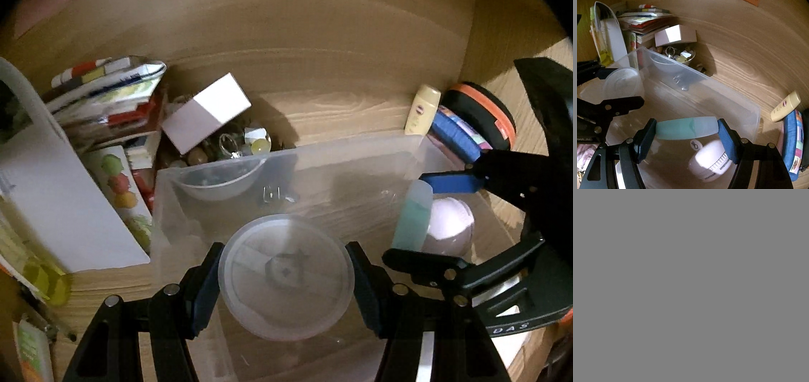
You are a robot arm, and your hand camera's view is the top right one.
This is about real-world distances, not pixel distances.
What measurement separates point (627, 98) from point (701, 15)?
0.22 meters

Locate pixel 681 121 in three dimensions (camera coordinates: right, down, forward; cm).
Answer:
(-1.2, 2.9, 10.9)

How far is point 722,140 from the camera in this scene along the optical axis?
9.4cm

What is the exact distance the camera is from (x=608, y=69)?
11.3 cm

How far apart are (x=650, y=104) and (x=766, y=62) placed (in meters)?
0.27

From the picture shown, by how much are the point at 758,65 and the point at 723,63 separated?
0.09m

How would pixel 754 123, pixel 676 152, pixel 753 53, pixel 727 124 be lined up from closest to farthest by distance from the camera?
pixel 727 124
pixel 754 123
pixel 676 152
pixel 753 53

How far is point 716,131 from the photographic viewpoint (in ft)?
0.35

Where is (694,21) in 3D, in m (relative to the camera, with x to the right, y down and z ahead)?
(0.007, -0.172, 0.196)

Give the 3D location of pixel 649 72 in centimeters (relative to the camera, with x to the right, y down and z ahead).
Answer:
(-10.4, -5.3, 22.8)

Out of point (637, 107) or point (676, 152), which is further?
point (676, 152)

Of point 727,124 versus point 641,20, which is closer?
point 727,124

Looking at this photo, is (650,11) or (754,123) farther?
(650,11)

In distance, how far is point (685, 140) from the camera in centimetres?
15.8

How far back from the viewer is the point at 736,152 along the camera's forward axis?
0.209ft

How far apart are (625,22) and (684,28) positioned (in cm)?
12.8

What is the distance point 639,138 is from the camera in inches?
2.87

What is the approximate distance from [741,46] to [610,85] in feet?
0.83

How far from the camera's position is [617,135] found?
0.14m

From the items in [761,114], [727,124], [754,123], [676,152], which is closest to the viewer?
[727,124]

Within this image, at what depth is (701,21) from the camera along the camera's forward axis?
0.621ft

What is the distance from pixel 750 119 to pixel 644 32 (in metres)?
0.25

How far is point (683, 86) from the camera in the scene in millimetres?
208
